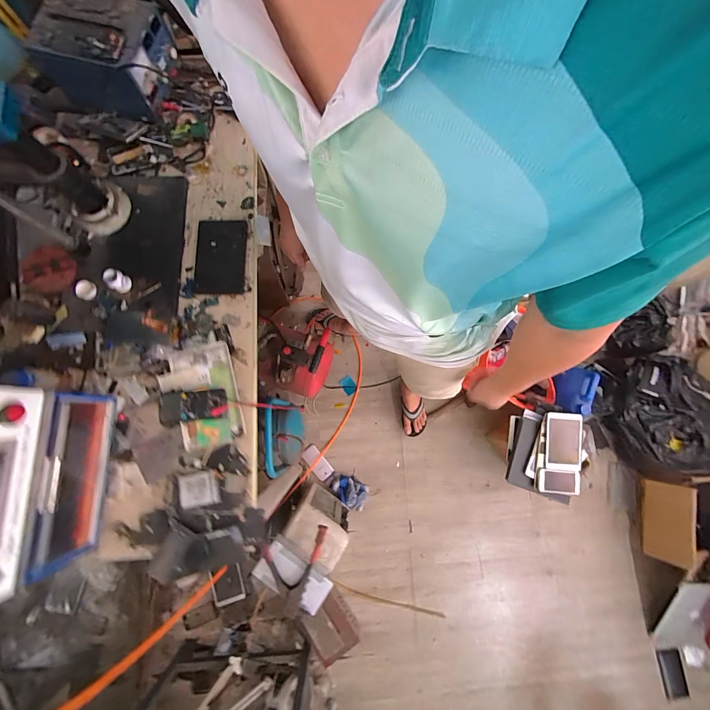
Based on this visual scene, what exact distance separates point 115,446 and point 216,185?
24.43 inches

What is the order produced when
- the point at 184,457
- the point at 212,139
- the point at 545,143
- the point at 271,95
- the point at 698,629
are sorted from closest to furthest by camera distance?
the point at 545,143 < the point at 271,95 < the point at 184,457 < the point at 212,139 < the point at 698,629

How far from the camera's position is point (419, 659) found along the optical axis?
1.249m

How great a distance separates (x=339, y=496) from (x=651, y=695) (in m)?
1.381

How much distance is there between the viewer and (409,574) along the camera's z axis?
1.304 meters

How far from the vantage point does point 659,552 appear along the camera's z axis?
1190mm

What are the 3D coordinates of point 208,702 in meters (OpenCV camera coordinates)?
(-0.505, 1.199, 1.108)

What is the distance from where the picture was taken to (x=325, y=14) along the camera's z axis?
0.525ft

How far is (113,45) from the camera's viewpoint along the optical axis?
0.653 meters

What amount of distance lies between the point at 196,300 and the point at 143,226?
20.2cm

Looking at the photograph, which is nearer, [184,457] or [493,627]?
[184,457]

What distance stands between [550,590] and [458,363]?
1290 mm

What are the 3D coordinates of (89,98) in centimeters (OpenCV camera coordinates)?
(-61.6, -59.4, 74.4)

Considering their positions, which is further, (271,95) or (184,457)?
(184,457)

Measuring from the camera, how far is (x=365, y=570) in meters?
1.346

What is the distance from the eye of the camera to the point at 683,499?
3.868ft

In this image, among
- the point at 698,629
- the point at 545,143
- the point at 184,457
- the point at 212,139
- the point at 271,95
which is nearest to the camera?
the point at 545,143

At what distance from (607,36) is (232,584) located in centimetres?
168.1

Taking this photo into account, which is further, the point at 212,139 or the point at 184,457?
the point at 212,139

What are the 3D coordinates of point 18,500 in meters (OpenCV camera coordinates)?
(-0.483, 0.209, 0.460)

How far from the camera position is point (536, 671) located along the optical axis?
124.5 cm

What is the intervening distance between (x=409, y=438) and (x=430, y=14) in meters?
1.393

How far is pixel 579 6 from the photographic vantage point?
0.111 m
